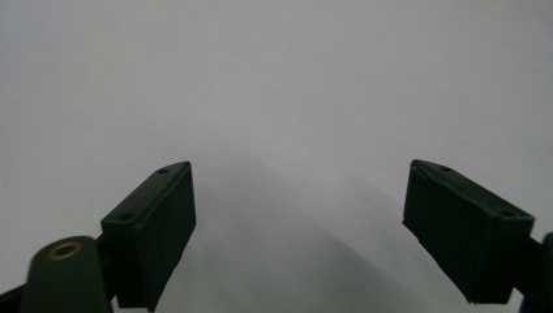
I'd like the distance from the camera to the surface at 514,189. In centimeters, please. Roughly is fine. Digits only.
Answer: 17
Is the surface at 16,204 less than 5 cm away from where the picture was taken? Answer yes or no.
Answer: no
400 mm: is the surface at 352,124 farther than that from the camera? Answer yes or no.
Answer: no
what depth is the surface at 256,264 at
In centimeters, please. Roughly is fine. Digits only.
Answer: 12
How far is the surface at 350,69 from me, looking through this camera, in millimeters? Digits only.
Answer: 200
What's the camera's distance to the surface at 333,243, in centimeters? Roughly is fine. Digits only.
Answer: 13
